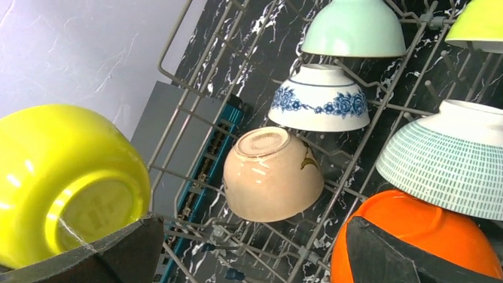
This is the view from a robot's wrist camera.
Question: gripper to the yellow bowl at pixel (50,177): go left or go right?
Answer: left

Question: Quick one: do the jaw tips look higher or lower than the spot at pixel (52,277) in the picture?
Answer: higher

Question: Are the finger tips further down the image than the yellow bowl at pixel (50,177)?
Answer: yes

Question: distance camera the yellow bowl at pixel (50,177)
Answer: 16.9 cm

